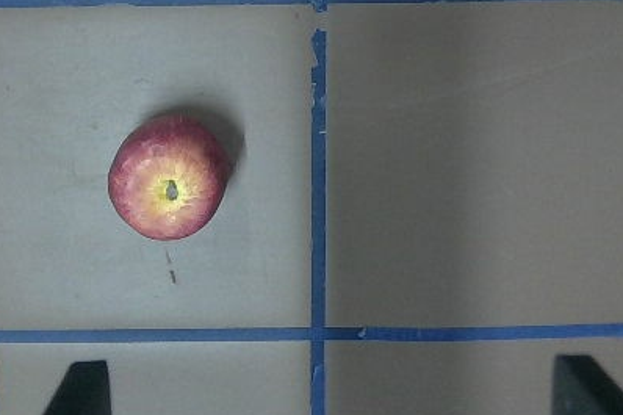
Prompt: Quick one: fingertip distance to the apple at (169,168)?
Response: 282 millimetres

